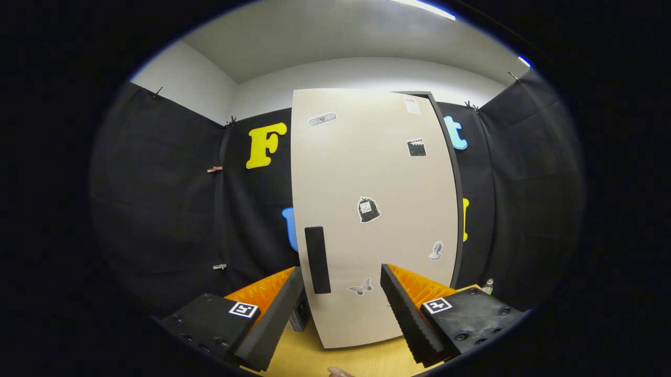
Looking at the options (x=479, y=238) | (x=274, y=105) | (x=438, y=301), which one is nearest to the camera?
(x=438, y=301)

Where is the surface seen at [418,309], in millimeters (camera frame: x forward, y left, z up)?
(68, -45, -74)

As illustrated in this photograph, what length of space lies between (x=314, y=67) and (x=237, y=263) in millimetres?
1769

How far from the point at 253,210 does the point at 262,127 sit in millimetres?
609

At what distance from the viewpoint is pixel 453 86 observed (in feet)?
2.669

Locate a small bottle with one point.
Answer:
(488, 286)

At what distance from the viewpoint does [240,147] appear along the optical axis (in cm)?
95.6

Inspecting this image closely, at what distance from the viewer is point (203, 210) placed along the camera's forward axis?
77.9 centimetres

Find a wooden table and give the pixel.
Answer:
(345,358)

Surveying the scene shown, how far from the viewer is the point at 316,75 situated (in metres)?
1.042

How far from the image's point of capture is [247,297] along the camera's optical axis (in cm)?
8.1

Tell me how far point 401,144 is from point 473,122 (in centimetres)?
94.5

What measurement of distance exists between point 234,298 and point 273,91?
1.539 meters

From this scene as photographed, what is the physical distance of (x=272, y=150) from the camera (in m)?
0.916

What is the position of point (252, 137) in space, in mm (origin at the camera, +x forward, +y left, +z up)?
(948, 557, 423)

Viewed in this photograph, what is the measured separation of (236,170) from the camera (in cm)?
91.2

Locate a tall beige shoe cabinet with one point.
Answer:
[377,178]

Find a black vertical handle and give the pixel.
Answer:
[316, 259]

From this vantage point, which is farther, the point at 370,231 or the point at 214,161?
the point at 214,161

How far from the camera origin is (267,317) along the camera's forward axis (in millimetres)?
64
